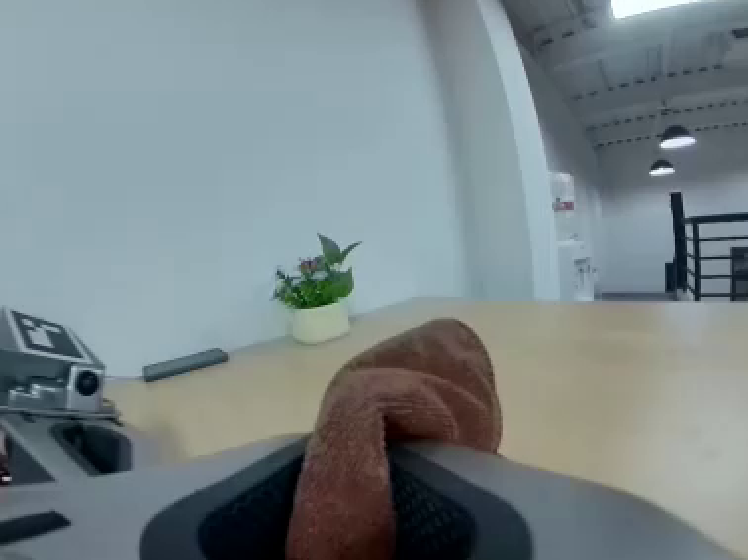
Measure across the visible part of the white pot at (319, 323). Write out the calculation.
True span ≈ 13.3 cm
Opposite edges: (289, 330), (349, 316)
Apparent span = √((349 - 289)² + (330 - 316)²) = 62 px
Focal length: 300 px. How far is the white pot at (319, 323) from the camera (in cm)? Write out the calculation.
Depth = focal length × true span / apparent span = 300 × 13.3 / 62 = 64.4 cm
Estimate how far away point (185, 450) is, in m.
0.26
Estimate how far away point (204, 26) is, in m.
0.59
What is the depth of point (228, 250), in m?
0.65
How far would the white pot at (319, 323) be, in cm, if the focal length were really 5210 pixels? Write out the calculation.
Depth = focal length × true span / apparent span = 5210 × 13.3 / 62 = 1117.6 cm
